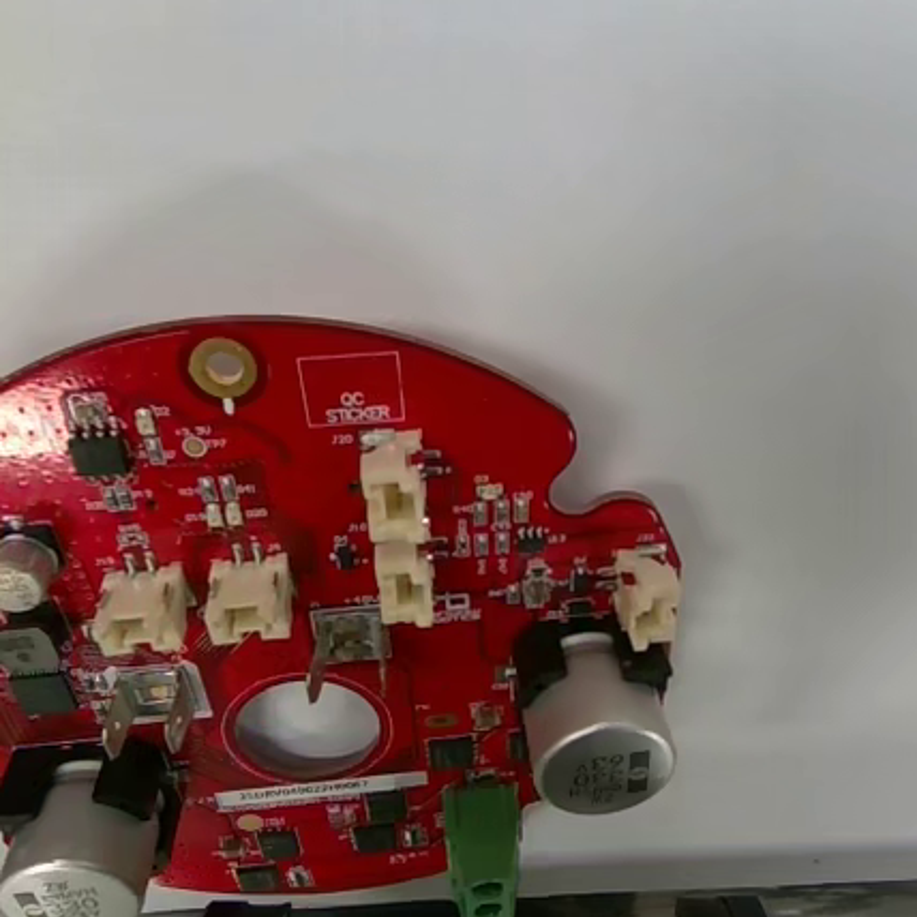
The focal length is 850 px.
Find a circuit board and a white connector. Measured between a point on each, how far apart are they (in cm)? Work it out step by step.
Circuit board: pixel (268, 459), depth ~ 8.3 cm
White connector: pixel (236, 603), depth ~ 8.5 cm
Difference in the image plane ~ 1.5 cm
Depth difference = 8.5 - 8.3 = 0.2 cm
Distance = sqrt(difference in the image plane**2 + depth difference**2) = sqrt(1.5**2 + 0.2**2) = 1.5 cm
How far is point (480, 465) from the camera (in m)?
0.086
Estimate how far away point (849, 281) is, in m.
0.095
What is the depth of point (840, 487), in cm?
10.7
